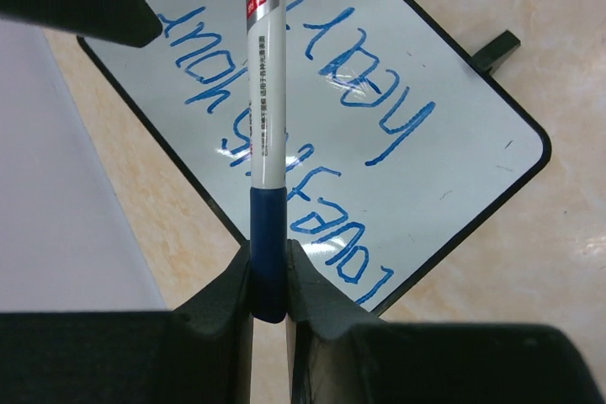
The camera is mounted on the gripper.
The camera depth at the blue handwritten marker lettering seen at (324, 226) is twenty-four centimetres.
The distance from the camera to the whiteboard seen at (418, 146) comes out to twenty-five centimetres.
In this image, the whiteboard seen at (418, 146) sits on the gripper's right.
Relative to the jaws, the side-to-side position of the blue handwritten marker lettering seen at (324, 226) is three centimetres right.
